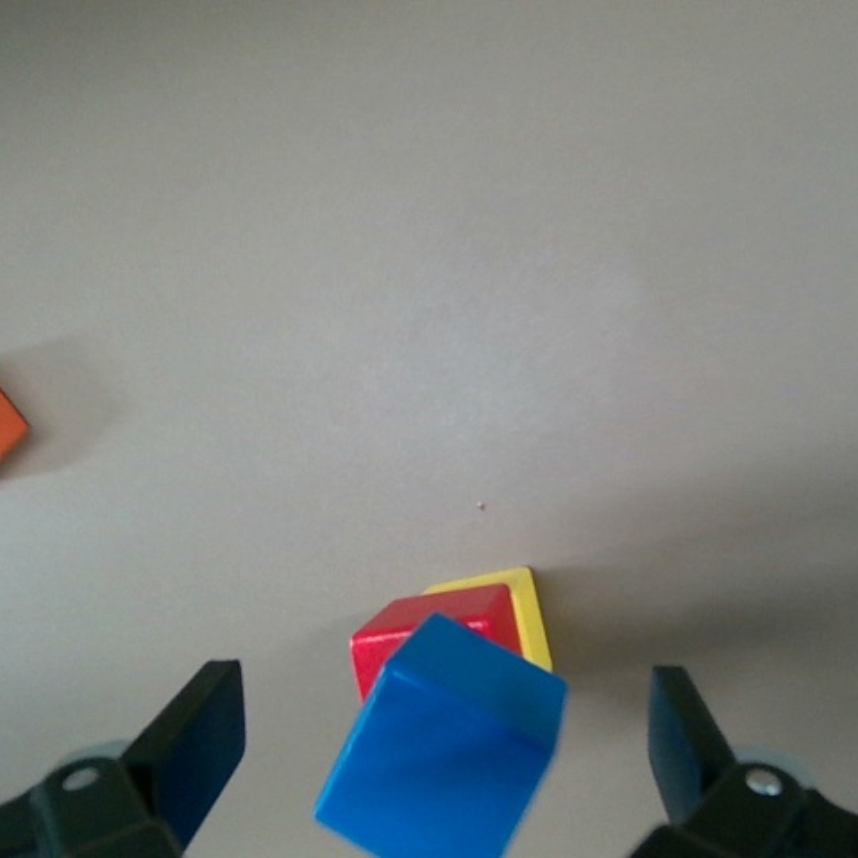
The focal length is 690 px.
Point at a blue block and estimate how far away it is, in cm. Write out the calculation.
Position in the image: (449, 749)
Opposite edges: (361, 711), (531, 795)
Size in pixels = √((531 - 361)² + (795 - 711)²) = 190 px
Physical size ≈ 4.5 cm
Depth = focal length × physical size / size in pixels = 690 × 4.5 / 190 = 16.3 cm
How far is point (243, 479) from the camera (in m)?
0.34
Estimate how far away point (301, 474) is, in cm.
33.4
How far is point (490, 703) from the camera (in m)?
0.17
